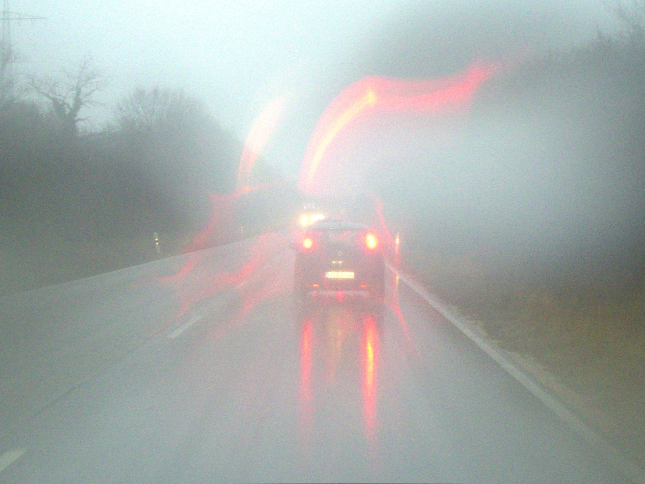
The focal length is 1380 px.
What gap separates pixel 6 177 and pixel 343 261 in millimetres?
19432

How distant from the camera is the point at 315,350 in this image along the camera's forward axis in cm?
2423

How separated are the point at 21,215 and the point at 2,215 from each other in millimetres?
578

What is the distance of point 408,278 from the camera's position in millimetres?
24326

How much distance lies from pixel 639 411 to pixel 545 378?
2.99 metres

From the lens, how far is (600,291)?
116 ft

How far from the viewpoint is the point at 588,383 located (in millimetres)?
12778

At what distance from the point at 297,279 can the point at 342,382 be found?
1941 millimetres

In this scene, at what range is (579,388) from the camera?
42.0ft

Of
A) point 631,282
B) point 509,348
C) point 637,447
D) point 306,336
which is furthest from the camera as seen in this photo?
point 631,282

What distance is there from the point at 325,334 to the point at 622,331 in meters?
7.49

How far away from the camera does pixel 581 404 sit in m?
11.9

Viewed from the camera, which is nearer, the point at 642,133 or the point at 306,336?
the point at 306,336

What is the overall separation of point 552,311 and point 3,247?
2303cm

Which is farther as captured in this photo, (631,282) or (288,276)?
(631,282)

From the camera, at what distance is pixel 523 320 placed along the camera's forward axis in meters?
19.3

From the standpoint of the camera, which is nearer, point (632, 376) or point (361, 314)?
point (632, 376)

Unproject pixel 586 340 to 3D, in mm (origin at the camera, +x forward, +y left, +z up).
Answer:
(16141, -3096, -1142)

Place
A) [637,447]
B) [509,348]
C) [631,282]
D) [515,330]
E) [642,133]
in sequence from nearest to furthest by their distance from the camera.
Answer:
[637,447] < [509,348] < [515,330] < [642,133] < [631,282]

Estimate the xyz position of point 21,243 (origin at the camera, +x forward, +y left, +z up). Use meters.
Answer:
(43.14, 9.35, -0.03)

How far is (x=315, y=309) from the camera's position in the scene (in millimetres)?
24303

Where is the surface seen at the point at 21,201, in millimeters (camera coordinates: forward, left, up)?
(42424, 9199, 1221)

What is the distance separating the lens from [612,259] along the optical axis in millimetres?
31559
